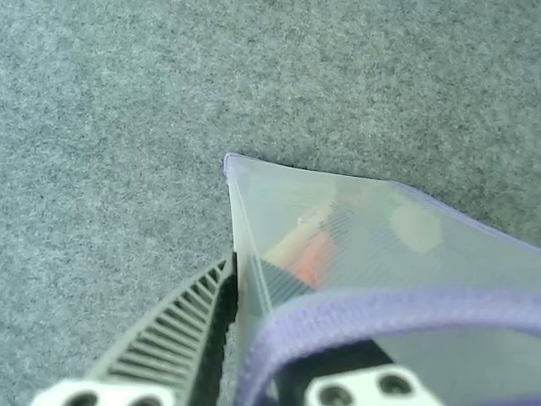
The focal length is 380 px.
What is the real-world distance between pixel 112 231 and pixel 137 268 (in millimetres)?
32

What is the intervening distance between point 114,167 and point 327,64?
17.6 centimetres

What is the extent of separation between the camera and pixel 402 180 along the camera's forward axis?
0.283m

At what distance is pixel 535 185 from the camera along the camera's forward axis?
28.6 centimetres

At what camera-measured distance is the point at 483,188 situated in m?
0.285

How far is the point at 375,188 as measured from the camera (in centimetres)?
26.9

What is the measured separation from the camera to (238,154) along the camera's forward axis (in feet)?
0.922

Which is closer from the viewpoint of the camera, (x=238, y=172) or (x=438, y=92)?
(x=238, y=172)

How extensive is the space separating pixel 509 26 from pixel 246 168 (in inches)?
9.33

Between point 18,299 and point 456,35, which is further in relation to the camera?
point 456,35

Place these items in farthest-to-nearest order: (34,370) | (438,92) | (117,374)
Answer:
(438,92) → (34,370) → (117,374)

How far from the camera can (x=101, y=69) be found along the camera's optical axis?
0.935 ft

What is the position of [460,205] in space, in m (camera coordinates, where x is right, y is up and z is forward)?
(0.141, 0.000, 0.282)

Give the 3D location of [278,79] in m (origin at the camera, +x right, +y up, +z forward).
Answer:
(0.007, 0.095, 0.289)

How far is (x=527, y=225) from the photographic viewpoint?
28.2 cm

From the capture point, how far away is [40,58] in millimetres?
285

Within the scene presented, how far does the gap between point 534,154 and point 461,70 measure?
0.276ft
